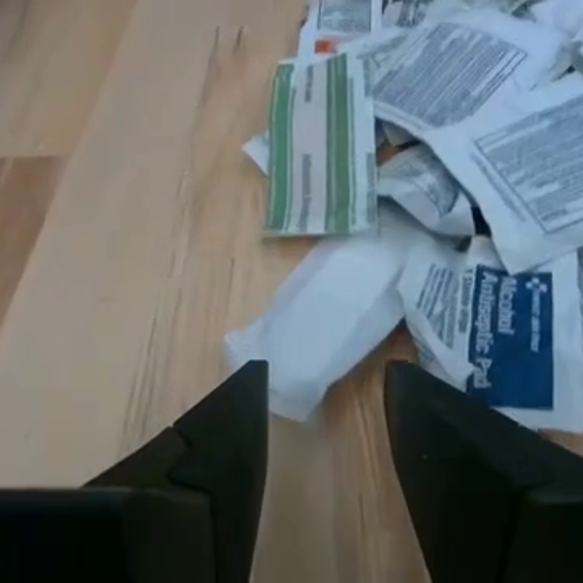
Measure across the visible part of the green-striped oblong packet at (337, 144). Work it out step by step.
True size ≈ 3.4 cm
Edges: (269, 144), (374, 144)
Apparent size = 374 − 269 = 105 px
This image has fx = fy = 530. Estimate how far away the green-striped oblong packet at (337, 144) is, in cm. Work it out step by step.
Depth = focal length × true size / apparent size = 530 × 3.4 / 105 = 17.2 cm
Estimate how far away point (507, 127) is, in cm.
14.4
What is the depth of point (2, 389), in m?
0.138
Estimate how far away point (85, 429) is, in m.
0.128
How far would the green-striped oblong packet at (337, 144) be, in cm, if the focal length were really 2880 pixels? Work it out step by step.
Depth = focal length × true size / apparent size = 2880 × 3.4 / 105 = 93.3 cm
